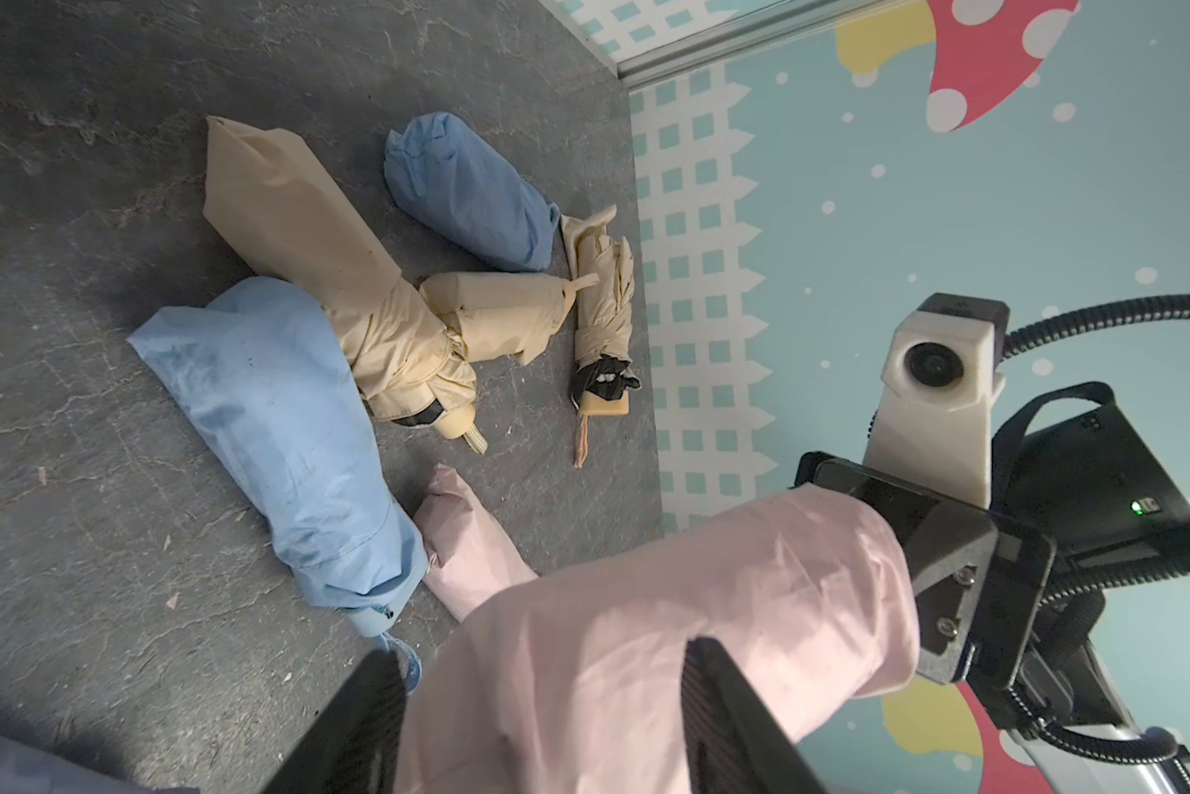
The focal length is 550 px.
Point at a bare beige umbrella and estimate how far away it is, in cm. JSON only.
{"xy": [279, 208], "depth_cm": 24.2}
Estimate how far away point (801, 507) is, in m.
0.177
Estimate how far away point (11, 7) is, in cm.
20.4
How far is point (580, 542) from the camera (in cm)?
57.0
